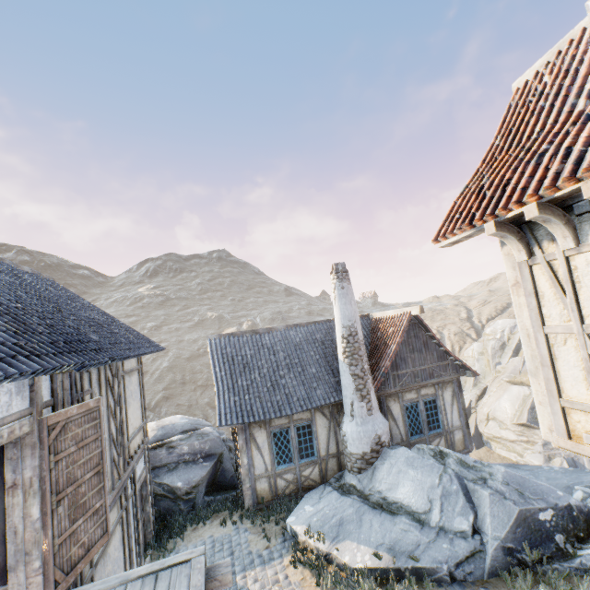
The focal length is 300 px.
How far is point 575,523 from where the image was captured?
6898mm

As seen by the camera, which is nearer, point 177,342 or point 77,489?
point 77,489

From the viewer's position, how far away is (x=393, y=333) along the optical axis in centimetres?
1192

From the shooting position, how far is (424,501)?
7.96 meters

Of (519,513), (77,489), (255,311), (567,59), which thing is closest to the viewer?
(77,489)

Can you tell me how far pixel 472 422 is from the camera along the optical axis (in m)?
31.0

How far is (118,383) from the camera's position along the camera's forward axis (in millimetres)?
7297

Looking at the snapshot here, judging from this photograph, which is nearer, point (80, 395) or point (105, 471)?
point (105, 471)

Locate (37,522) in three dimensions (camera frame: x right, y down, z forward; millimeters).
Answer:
(-3149, 2777, 3605)

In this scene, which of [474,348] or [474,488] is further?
[474,348]

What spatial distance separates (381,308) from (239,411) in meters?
73.6

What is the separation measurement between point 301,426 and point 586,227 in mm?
9878

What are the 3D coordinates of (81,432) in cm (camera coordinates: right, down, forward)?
(-318, 206, 440)

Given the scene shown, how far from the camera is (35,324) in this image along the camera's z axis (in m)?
4.12

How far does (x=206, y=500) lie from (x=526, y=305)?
11774mm

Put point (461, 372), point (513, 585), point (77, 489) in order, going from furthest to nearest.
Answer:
point (461, 372) > point (513, 585) > point (77, 489)

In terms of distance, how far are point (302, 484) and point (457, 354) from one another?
39.6 meters

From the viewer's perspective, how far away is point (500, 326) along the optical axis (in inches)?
1464

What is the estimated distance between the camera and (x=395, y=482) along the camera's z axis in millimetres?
8828

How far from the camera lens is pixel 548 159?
336 cm

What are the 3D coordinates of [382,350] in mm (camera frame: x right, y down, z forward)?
(3521, 2254, 11922)

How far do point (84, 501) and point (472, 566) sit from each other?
7.92m

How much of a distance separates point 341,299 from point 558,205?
7658 mm
